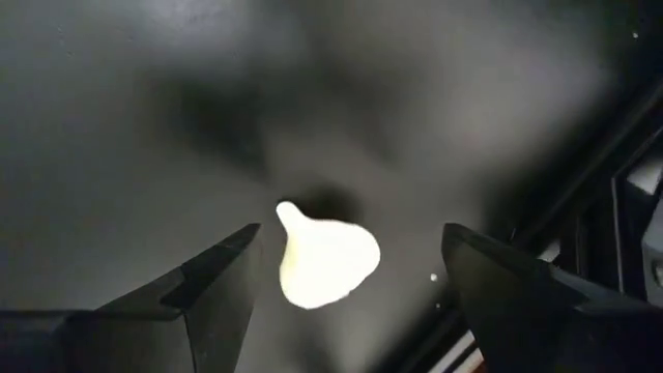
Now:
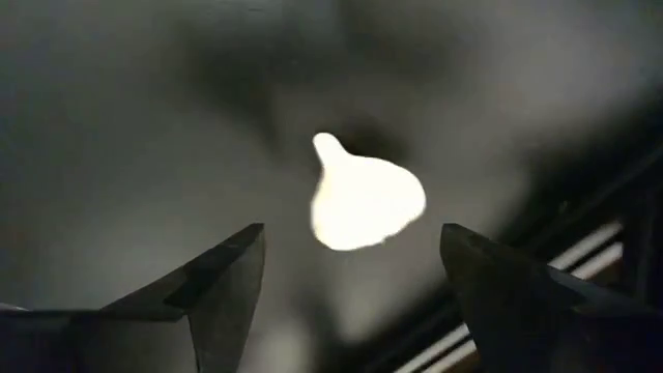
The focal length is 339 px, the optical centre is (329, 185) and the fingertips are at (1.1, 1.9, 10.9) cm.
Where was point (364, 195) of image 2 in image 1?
[324, 256]
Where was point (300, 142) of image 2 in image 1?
[267, 208]
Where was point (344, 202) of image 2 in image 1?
[308, 264]
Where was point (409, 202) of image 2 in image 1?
[365, 258]
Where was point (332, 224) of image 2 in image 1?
[300, 285]
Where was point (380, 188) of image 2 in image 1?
[337, 248]
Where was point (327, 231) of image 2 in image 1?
[296, 292]
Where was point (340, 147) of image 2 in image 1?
[300, 214]
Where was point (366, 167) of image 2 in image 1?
[325, 230]
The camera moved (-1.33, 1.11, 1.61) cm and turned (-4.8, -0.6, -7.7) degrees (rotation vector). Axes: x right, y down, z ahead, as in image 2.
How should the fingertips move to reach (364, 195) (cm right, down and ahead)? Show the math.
Same point in image 1: (324, 256)
Lens distortion: small
With the camera's turn undone = (324, 256) rotated by (4.8, 0.6, 7.7) degrees = (320, 226)
Disparity in x = 320 - 364 = -44 px
Pixels from centre = 320 - 329 = -9 px
Depth = (focal length * move right - pixels from centre * move ahead) / disparity = (339 * (-1.33) - (-9) * 1.61) / (-44) = (-450.87 - (-14.49)) / (-44) = -436.38 / (-44) = 9.9 cm
Right of the camera = (x - centre x) * depth / focal length = (364 - 329) * 9.9 / 339 = 1.0 cm
Down from the camera = (y - centre y) * depth / focal length = (195 - 185) * 9.9 / 339 = 0.3 cm
From the fingertips = (right, down, depth) - fingertips = (1.0, 0.3, 9.9) - (1.1, 1.9, 10.9) = (-0.1, -1.6, -1.0) cm
Between the fingers? no
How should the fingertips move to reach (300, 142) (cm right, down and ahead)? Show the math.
Same point in image 1: (267, 208)
Lens distortion: small
With the camera's turn undone = (267, 208) rotated by (4.8, 0.6, 7.7) degrees = (270, 171)
Disparity in x = 270 - 300 = -30 px
Pixels from centre = 270 - 329 = -59 px
Depth = (focal length * move right - pixels from centre * move ahead) / disparity = (339 * (-1.33) - (-59) * 1.61) / (-30) = (-450.87 - (-94.99)) / (-30) = -355.88 / (-30) = 11.9 cm
Right of the camera = (x - centre x) * depth / focal length = (300 - 329) * 11.9 / 339 = -1.0 cm
Down from the camera = (y - centre y) * depth / focal length = (142 - 185) * 11.9 / 339 = -1.5 cm
From the fingertips = (right, down, depth) - fingertips = (-1.0, -1.5, 11.9) - (1.1, 1.9, 10.9) = (-2.1, -3.4, 1.0) cm
Between the fingers? no
